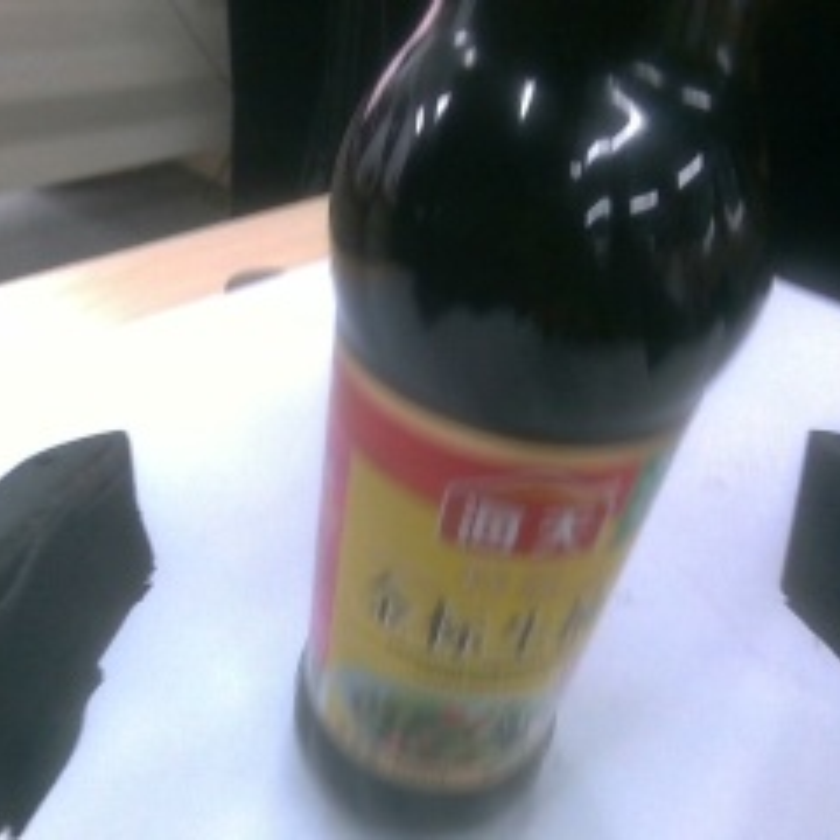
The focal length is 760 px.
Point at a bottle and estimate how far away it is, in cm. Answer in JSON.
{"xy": [523, 435], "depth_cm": 10.5}
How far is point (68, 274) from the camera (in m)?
0.419
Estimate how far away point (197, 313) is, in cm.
36.7
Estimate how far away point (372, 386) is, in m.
0.113
